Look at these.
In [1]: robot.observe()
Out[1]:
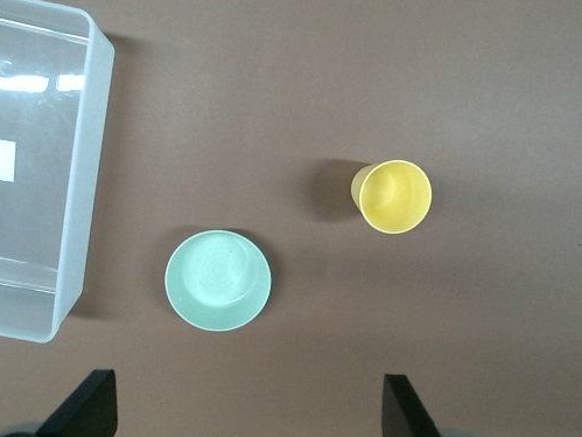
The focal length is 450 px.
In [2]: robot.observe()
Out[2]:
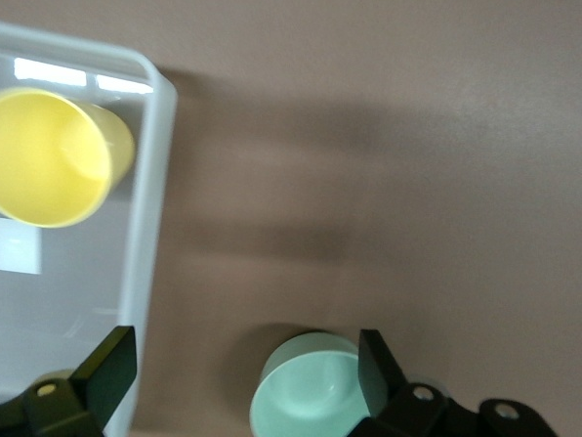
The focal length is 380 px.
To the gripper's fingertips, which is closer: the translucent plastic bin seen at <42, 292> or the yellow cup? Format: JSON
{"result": "yellow cup"}
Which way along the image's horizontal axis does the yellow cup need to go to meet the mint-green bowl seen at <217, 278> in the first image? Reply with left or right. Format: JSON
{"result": "left"}
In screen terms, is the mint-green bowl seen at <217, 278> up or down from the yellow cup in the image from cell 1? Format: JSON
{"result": "down"}
